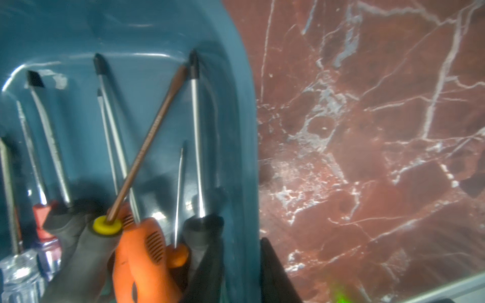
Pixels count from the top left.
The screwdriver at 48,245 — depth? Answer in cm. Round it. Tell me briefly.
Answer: About 11 centimetres from the camera.
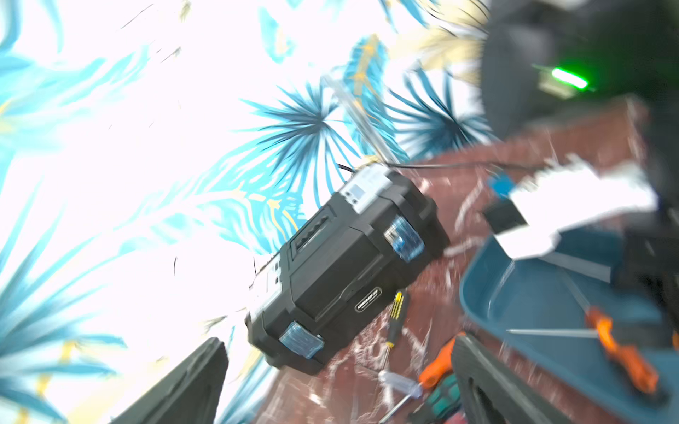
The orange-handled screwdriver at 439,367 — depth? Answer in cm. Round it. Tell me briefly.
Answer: About 33 centimetres from the camera.
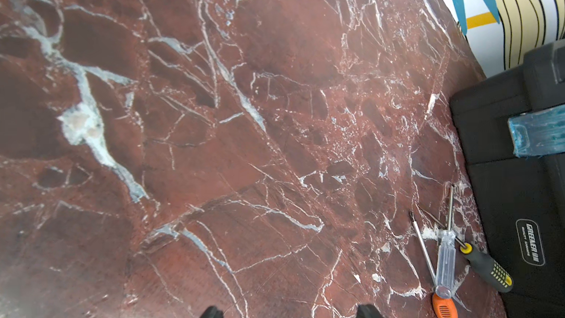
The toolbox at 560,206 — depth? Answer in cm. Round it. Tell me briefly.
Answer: About 28 centimetres from the camera.
